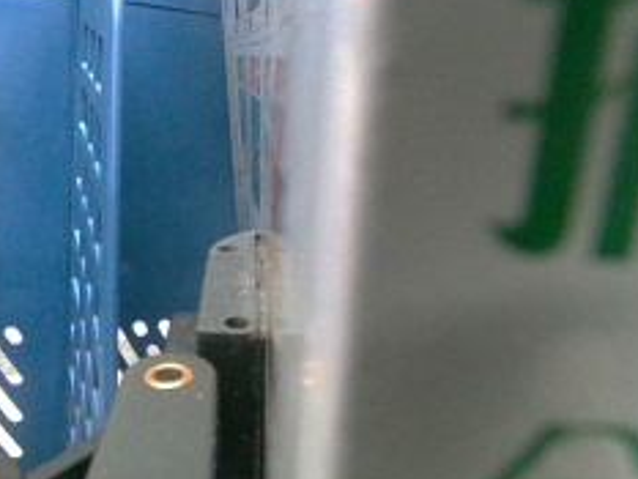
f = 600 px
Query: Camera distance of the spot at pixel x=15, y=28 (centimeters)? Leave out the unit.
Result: 17.9
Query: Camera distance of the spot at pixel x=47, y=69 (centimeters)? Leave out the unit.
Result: 18.8
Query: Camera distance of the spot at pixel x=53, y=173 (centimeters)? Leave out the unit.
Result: 20.0
